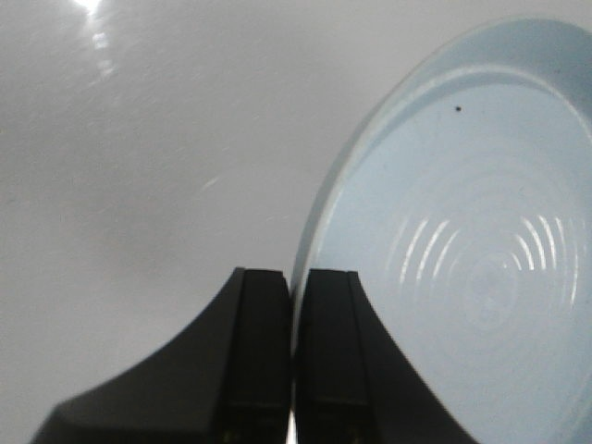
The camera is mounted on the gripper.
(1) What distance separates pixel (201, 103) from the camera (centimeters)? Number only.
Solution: 27.2
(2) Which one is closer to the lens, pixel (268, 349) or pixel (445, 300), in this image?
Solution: pixel (268, 349)
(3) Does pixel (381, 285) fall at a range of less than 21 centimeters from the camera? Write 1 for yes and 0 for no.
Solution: 1
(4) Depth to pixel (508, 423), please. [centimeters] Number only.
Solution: 17.8
